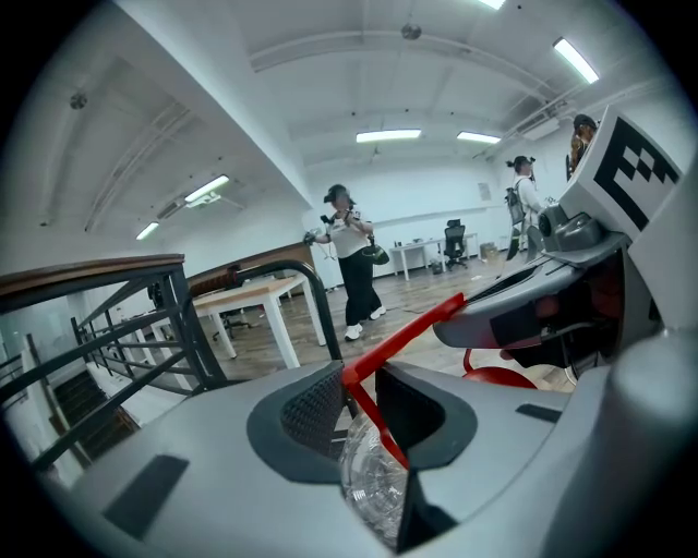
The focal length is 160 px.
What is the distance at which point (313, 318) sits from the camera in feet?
5.004

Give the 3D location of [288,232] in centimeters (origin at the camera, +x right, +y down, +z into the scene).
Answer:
(-172.4, -125.9, 406.8)

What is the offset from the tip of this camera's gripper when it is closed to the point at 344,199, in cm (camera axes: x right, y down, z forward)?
(-10.6, -82.6, 137.5)

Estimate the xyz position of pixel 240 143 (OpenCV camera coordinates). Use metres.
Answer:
(-1.096, -1.327, 1.127)

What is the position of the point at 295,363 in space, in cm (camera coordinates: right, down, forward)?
(-32.3, 45.3, 81.8)

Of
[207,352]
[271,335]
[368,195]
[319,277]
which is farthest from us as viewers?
[368,195]

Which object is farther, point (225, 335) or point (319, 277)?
point (225, 335)

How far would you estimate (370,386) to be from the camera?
0.933 meters

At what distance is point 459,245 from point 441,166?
241.1 centimetres

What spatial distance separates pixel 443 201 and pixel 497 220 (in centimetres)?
203.3

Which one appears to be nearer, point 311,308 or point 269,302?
point 269,302

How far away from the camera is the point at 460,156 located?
3.641 meters

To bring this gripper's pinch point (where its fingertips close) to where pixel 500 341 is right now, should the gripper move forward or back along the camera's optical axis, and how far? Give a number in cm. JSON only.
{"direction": "back", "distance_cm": 2.9}

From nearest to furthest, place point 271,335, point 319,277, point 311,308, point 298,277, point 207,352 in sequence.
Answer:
1. point 319,277
2. point 207,352
3. point 298,277
4. point 311,308
5. point 271,335

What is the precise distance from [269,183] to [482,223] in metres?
6.014

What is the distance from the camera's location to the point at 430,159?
3.681 m

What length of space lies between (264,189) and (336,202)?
3647mm

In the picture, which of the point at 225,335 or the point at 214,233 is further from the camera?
the point at 214,233

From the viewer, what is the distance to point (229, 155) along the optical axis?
7.604 ft

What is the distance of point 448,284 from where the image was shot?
2513 mm

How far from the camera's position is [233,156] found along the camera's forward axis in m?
2.388

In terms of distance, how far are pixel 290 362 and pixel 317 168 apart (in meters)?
4.339

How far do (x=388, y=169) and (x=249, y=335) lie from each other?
15.568 ft

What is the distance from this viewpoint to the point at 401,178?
12.478ft

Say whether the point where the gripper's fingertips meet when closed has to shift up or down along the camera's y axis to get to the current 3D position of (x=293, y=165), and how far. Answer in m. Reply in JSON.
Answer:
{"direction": "up", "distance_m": 2.192}

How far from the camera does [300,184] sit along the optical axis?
2.906m

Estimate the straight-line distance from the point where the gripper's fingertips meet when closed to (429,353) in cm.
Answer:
122.1
